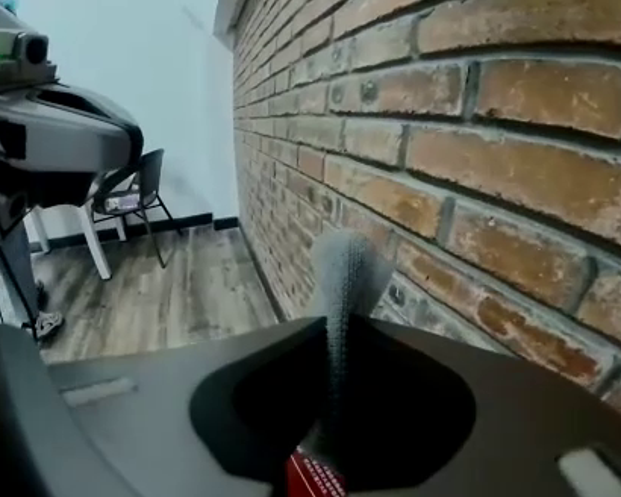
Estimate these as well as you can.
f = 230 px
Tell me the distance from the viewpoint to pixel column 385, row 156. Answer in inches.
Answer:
9.2 inches
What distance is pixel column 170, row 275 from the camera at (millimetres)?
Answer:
1291 millimetres
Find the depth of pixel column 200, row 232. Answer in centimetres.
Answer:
176.2 centimetres
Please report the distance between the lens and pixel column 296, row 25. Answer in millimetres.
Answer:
349 millimetres
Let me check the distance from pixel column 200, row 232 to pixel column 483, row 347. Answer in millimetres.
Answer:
1905 millimetres
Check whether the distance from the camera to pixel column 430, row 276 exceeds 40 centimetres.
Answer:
No
